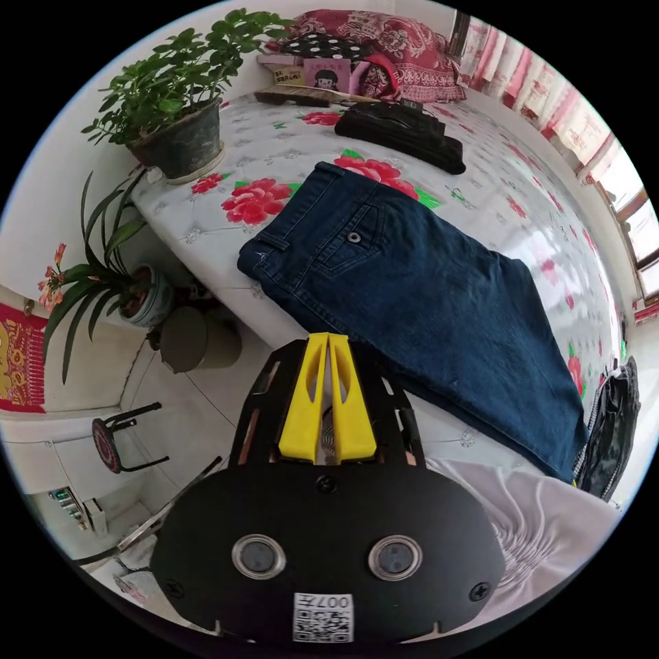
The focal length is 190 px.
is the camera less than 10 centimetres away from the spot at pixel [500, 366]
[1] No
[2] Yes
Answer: 1
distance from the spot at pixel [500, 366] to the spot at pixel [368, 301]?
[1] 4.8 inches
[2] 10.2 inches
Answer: 2
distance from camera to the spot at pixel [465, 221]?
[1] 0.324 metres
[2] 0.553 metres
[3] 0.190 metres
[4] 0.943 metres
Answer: 1
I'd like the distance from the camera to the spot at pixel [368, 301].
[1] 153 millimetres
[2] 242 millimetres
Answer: 2
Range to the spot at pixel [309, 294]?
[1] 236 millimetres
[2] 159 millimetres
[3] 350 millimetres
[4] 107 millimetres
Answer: 1
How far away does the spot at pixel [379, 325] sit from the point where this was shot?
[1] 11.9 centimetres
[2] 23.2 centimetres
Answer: 2
